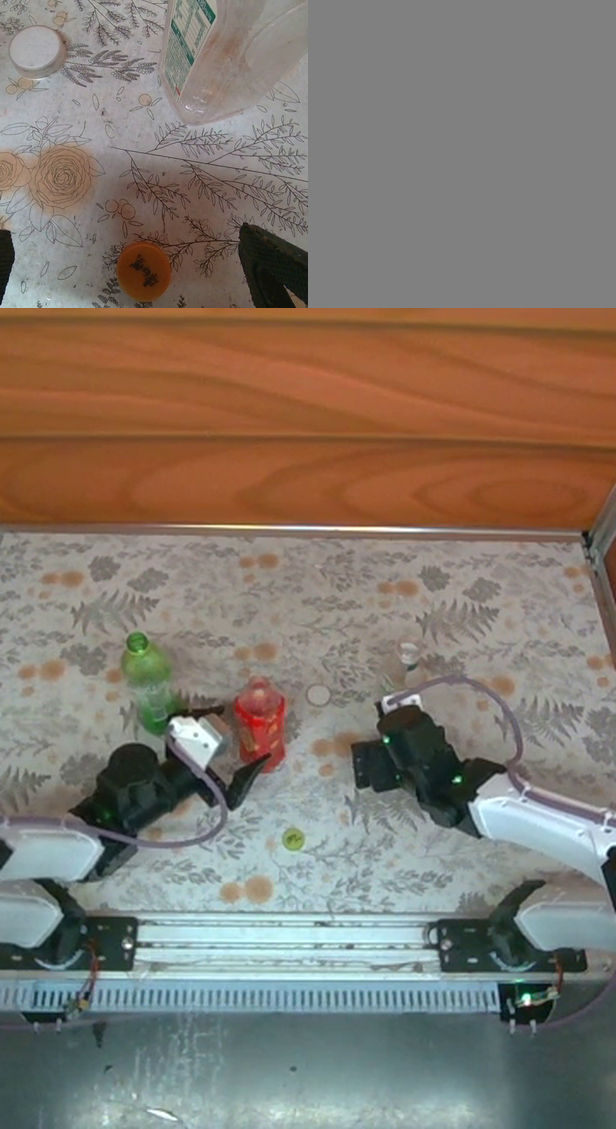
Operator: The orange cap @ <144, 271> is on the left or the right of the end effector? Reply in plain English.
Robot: For the orange cap @ <144, 271>, it's right.
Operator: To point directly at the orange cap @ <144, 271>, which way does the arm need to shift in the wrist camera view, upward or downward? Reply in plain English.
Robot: Down, as the camera sees it.
